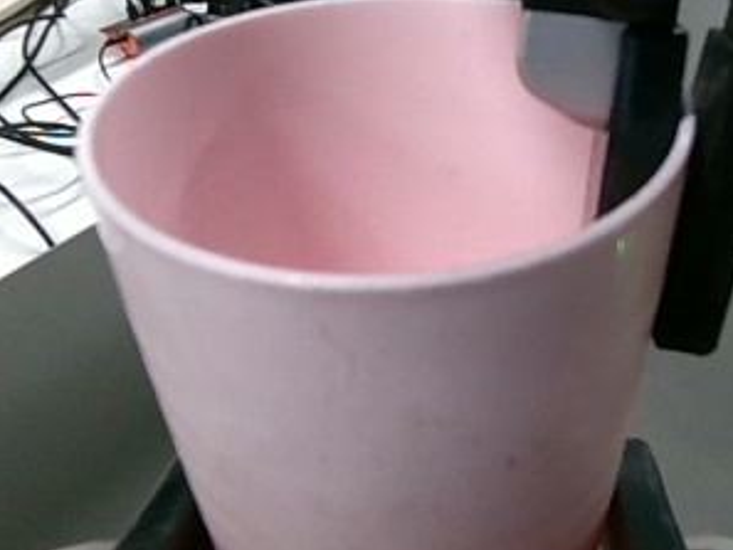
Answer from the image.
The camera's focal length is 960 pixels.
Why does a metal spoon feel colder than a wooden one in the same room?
Metal conducts heat away from your hand faster than wood does, so it feels colder even at the same temperature.
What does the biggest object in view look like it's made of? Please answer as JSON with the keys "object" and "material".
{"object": "pink cup", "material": "probably plastic"}
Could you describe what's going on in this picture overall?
A pale pink cup fills most of the view, seen from above at an angle so its inside is visible. Black gripper-like parts are at its right rim and near the bottom of the picture. Behind it are a dark grey surface and a white area with tangled cables and some small electronics.
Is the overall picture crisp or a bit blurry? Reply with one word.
Blurry
Give me the depth of the surface at column 371, row 146. Tell me briefly.
Roughly 0.148 m.
From the viewpoint of this shot, is the surface at column 526, row 151 under 0.068 m away? (yes/no)
No.
